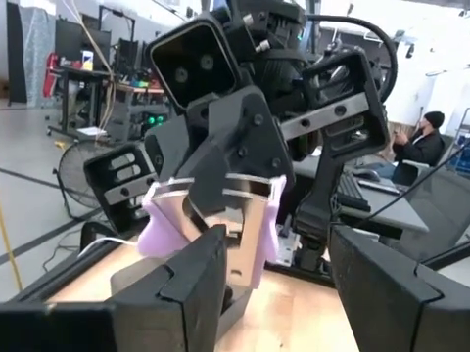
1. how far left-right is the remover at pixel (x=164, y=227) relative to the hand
Left 1.5 inches
